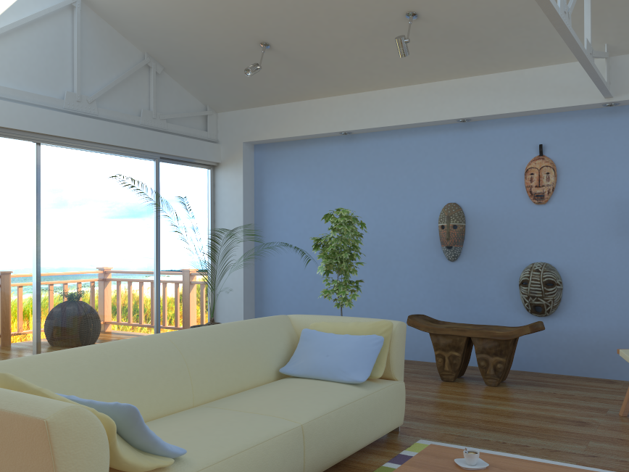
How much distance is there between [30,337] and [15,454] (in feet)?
11.8

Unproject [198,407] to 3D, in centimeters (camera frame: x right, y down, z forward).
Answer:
(-55, 81, 301)

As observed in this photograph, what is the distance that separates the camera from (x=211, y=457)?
229 cm

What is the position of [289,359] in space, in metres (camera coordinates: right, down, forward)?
(-0.15, 0.73, 3.79)

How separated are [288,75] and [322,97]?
45 centimetres

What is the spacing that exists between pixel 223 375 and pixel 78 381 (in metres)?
0.85

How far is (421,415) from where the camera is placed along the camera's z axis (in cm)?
410

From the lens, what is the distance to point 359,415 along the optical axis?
10.4 feet

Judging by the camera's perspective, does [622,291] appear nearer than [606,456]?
No

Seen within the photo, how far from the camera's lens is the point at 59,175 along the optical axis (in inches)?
212

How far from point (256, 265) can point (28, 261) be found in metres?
2.52

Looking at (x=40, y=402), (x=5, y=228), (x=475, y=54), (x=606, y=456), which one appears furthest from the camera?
(x=475, y=54)

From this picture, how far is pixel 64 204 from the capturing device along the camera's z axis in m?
5.42

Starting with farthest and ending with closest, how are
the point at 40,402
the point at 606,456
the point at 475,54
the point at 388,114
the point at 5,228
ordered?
1. the point at 388,114
2. the point at 475,54
3. the point at 5,228
4. the point at 606,456
5. the point at 40,402

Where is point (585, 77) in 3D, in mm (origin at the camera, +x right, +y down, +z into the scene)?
(2150, -1255, 5105)

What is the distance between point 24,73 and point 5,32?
12.7 inches

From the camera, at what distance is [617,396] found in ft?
15.0

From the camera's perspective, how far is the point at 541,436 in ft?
12.0

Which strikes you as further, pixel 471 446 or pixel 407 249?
pixel 407 249

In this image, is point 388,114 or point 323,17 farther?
point 388,114

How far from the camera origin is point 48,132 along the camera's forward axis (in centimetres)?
521

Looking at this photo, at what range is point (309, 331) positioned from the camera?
3.80 meters

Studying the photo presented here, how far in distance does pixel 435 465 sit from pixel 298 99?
4604mm
